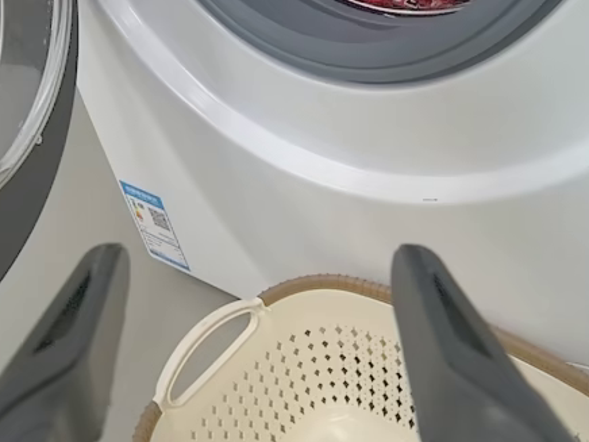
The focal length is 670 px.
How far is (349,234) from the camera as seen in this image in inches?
20.40

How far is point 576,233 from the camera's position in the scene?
0.389 metres

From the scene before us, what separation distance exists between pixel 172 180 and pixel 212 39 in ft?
0.576

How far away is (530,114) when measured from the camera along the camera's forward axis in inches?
14.95

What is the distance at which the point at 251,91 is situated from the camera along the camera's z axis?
51.2cm

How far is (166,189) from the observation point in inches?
25.91

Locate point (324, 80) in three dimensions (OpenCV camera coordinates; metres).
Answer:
(0.020, -0.098, 0.463)

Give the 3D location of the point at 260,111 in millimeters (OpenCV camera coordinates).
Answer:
(-28, -86, 520)

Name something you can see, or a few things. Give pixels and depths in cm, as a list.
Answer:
- small blue label (147, 218): 72.3 cm

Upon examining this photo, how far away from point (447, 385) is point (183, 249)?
25.68 inches

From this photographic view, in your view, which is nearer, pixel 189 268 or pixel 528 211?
pixel 528 211

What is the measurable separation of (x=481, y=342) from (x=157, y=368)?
2.099 feet

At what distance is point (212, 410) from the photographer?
1.710 feet

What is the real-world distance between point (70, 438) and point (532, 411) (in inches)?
2.15

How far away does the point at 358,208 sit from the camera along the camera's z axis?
48.9 cm

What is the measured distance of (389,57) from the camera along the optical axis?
16.24 inches

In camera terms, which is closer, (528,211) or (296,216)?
(528,211)

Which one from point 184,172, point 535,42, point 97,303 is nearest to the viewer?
point 97,303
